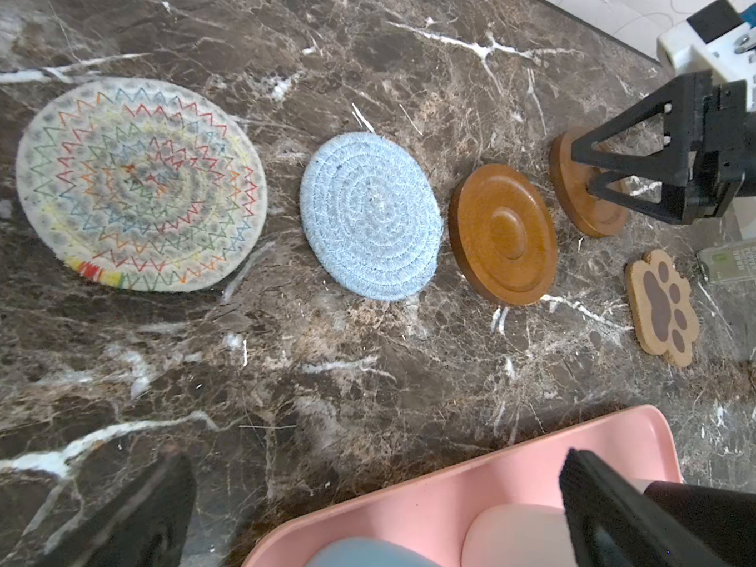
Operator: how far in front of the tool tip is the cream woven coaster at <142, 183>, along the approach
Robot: I'd say 120 mm.
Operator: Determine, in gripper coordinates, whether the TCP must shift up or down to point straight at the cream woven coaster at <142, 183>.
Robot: The gripper should go up.
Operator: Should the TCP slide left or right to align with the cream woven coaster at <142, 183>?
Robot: Left, that's it.
